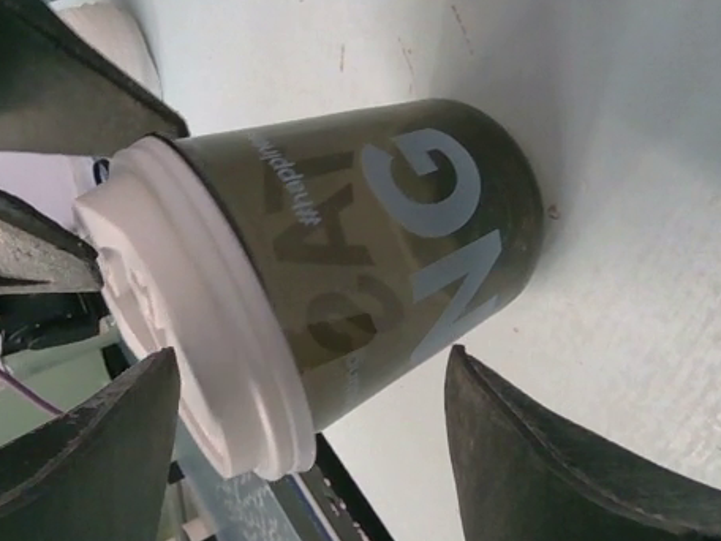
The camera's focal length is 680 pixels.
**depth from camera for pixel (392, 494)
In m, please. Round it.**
0.35

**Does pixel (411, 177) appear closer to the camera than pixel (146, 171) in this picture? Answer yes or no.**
no

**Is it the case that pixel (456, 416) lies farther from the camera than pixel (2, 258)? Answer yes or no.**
no

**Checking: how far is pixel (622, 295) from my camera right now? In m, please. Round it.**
0.18

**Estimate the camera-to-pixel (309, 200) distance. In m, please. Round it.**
0.15

